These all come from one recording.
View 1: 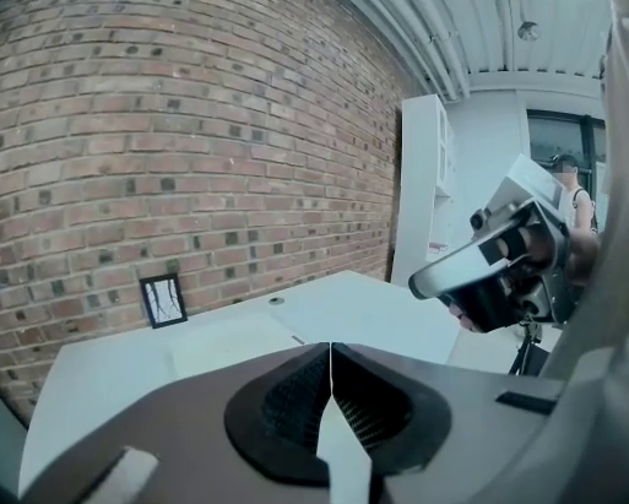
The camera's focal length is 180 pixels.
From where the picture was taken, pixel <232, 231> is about 59.4 centimeters away.
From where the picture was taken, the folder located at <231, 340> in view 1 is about 36.2 centimeters away.
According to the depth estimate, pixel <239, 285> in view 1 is 64.3 centimeters from the camera.
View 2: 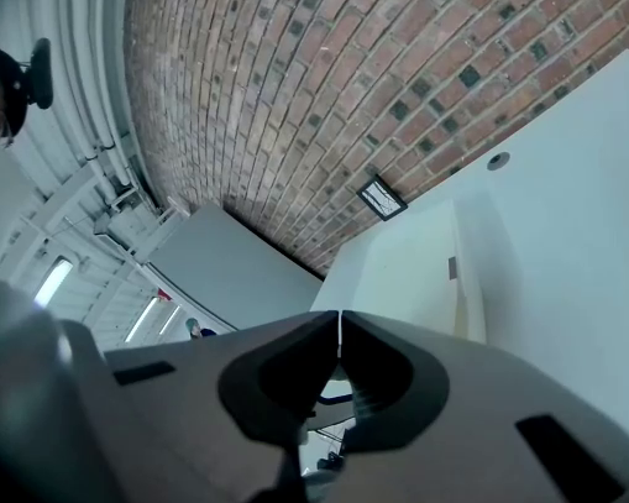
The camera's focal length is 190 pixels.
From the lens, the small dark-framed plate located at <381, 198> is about 57.4 centimeters away.
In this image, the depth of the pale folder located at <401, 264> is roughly 32.5 centimeters.
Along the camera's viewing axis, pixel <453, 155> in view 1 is 139.8 centimeters out.
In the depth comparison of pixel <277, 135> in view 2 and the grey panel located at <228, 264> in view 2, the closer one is pixel <277, 135> in view 2.
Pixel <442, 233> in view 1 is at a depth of 158.4 centimeters.
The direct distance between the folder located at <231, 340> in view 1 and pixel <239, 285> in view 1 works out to 30.4 centimeters.
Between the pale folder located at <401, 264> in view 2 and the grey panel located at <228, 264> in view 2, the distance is 94.3 centimeters.
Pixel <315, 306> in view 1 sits 63.8 centimeters from the camera.
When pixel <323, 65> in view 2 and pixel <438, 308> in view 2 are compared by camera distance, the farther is pixel <323, 65> in view 2.
